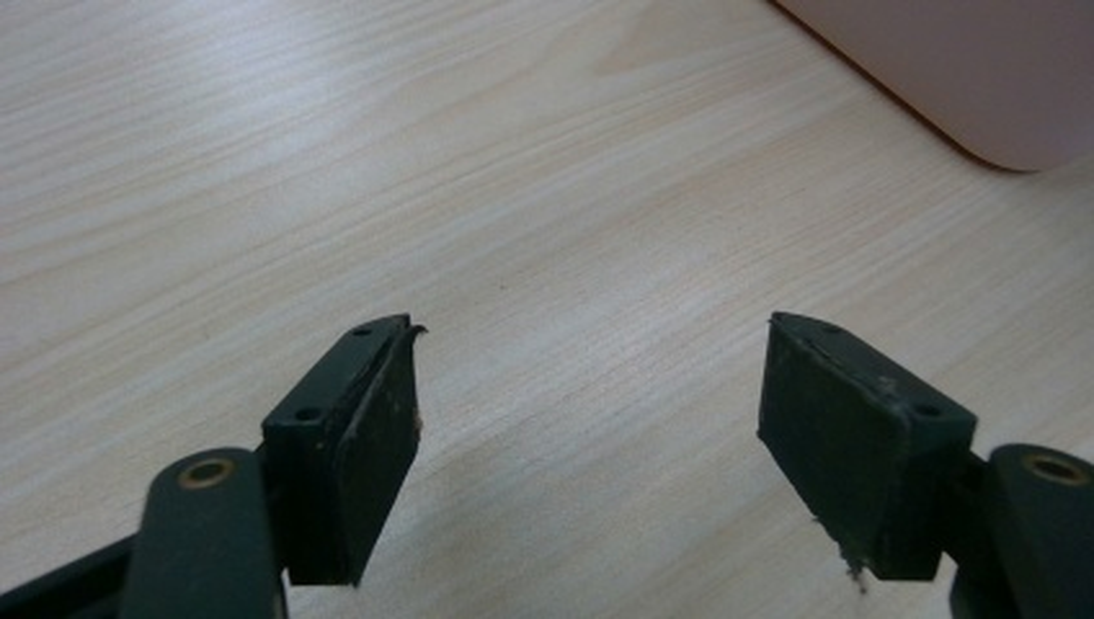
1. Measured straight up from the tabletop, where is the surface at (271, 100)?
Its height is 0 centimeters.
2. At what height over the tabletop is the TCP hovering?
The drop is 2 centimeters.
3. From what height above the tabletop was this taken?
It's 13 centimeters up.
